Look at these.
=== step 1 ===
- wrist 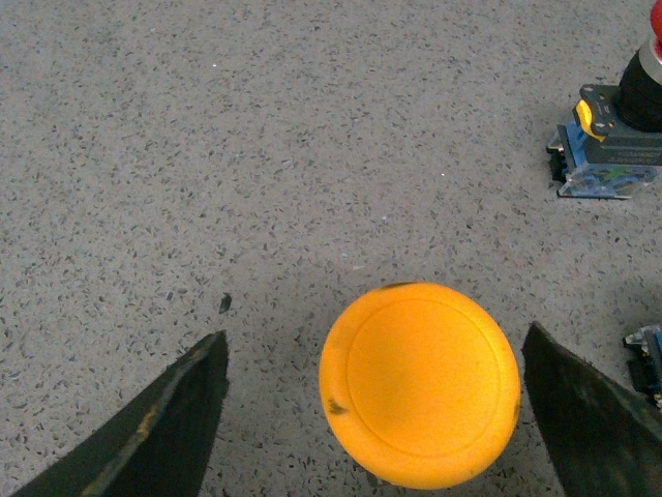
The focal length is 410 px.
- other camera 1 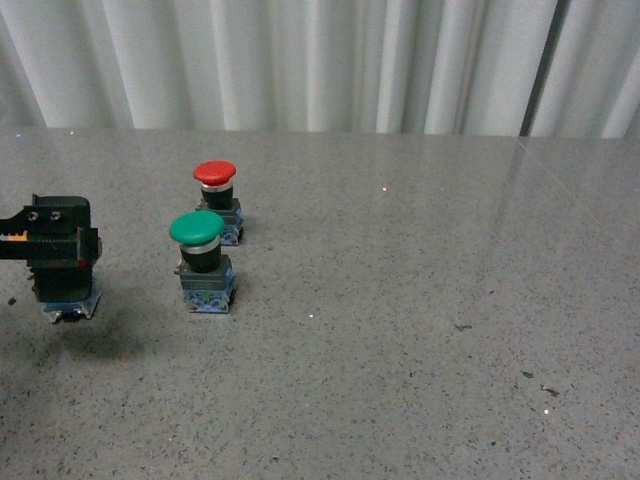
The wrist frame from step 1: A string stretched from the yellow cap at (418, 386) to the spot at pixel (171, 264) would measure 12.5 cm.
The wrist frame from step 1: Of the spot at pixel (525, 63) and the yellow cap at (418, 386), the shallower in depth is the yellow cap at (418, 386).
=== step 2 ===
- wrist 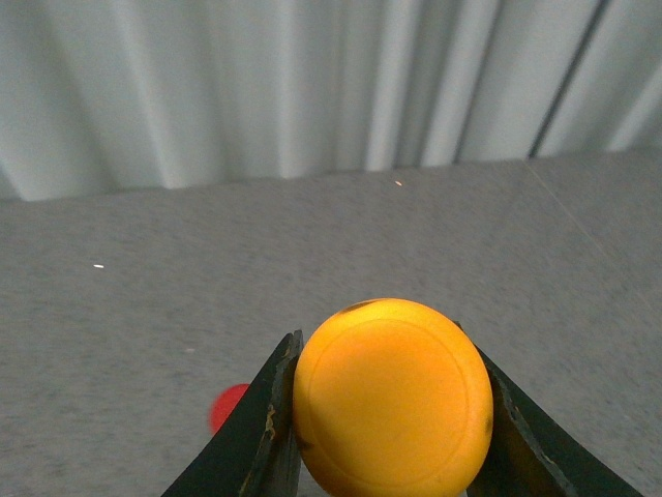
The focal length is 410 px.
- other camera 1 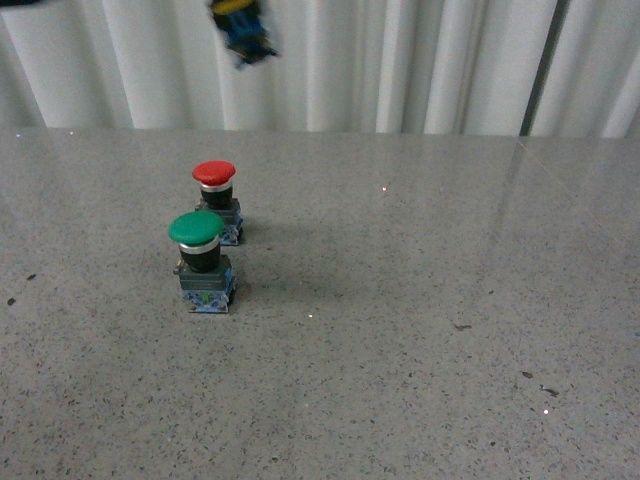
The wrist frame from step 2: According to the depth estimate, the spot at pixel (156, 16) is 38.1 cm from the camera.
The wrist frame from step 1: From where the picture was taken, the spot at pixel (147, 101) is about 21.2 cm away.
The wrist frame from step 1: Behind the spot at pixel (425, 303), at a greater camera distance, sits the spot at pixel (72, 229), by 9.4 cm.
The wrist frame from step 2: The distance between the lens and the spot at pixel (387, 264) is 44.5 cm.
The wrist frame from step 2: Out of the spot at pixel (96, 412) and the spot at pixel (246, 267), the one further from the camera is the spot at pixel (246, 267).
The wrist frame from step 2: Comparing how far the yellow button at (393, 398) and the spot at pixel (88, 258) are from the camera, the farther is the spot at pixel (88, 258).
